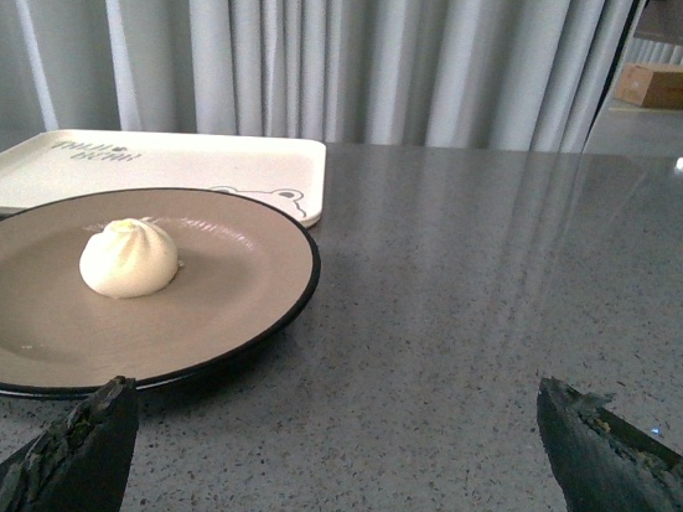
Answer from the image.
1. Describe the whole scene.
A pale bun sits on a round, brownish plate with a dark rim, on a speckled grey surface. Behind the plate is a cream tray with writing and a cartoon drawing on it. Grey curtains hang in the background, and a brown box is visible at the upper right.
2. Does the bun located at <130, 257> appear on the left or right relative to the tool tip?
Left
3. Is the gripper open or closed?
The gripper is open, with its two fingers far apart.
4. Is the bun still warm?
The photo can't show the bun's temperature, so I can't tell.
